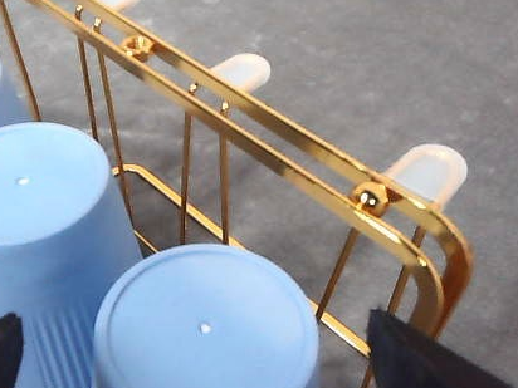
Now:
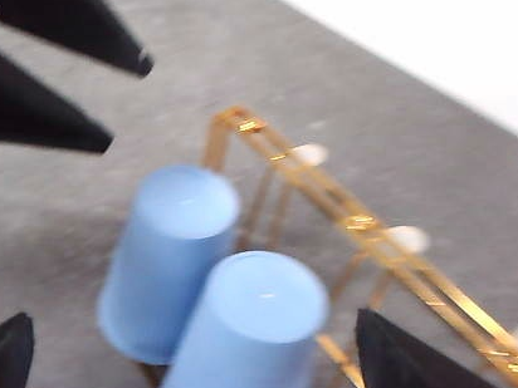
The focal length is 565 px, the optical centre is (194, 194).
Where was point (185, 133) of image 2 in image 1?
[56, 37]
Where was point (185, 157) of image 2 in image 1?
[55, 63]
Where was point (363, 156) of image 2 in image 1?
[272, 20]
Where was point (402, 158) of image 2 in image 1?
[318, 13]
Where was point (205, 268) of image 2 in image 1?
out of view
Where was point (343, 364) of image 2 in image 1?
hidden
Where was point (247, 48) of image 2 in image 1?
out of view
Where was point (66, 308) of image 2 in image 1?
out of view
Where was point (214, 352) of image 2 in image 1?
out of view
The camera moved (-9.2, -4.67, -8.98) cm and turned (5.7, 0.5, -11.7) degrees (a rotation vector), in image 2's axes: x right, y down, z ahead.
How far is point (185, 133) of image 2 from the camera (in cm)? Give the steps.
In image 1: (56, 37)
Lens distortion: small
Without the rotation = (56, 37) rotated by (-5.7, -0.5, 11.7) degrees = (83, 71)
Shift in x = 83 − 185 = -102 px
Pixels from centre = 83 − 194 = -111 px
Depth = (focal length × move right − pixels from centre × move ahead) ÷ shift = (565 × (-9.2) − (-111) × (-8.98)) ÷ (-102) = (-5198 − 996.78) ÷ (-102) = -6194.78 ÷ (-102) = 60.7 cm
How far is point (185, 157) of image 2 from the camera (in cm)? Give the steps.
In image 1: (55, 63)
Lens distortion: small
Without the rotation = (55, 63) rotated by (-5.7, -0.5, 11.7) degrees = (76, 95)
Shift in x = 76 − 185 = -109 px
Pixels from centre = 76 − 194 = -118 px
Depth = (focal length × move right − pixels from centre × move ahead) ÷ shift = (565 × (-9.2) − (-118) × (-8.98)) ÷ (-109) = (-5198 − 1059.64) ÷ (-109) = -6257.64 ÷ (-109) = 57.4 cm
